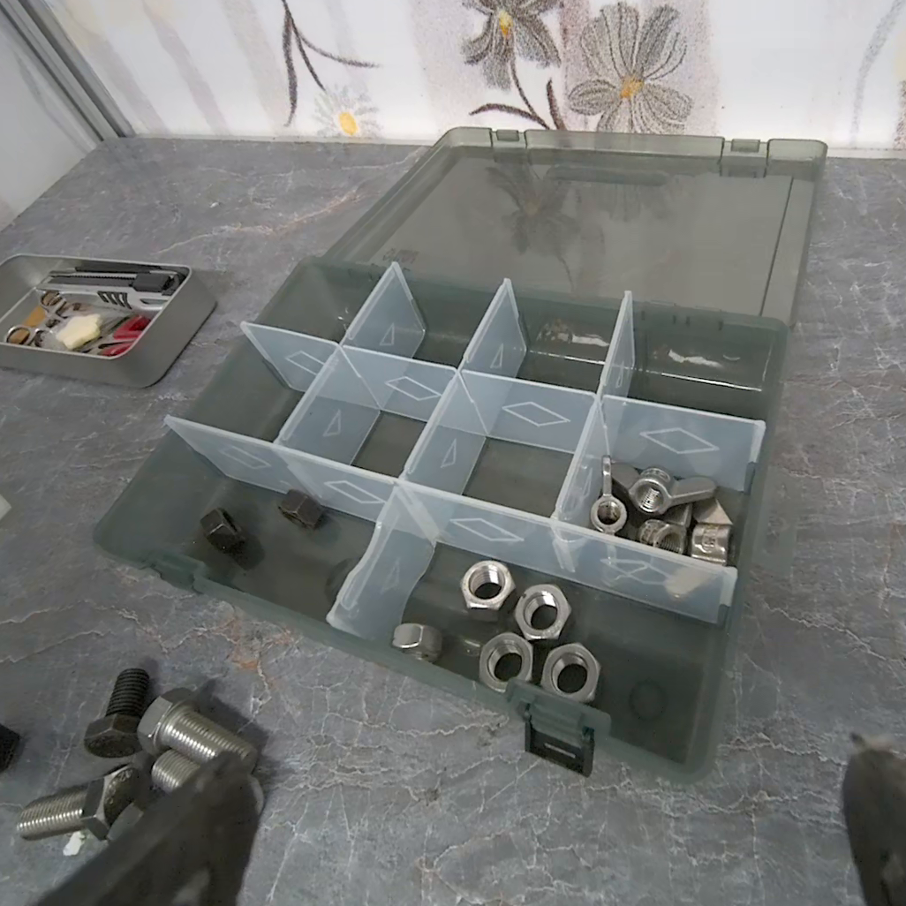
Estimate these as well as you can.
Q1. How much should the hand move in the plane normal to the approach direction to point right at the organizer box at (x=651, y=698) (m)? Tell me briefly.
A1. Shift 0.045 metres to the right and 0.110 metres down.

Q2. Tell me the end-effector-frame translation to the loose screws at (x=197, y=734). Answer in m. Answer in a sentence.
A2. It's 0.152 metres to the left, 0.133 metres down and 0.119 metres forward.

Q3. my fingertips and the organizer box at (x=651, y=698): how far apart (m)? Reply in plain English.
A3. Distance from the fingertips to the organizer box at (x=651, y=698): 0.167 metres.

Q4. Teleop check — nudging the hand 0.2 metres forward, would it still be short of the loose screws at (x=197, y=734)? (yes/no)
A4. No.

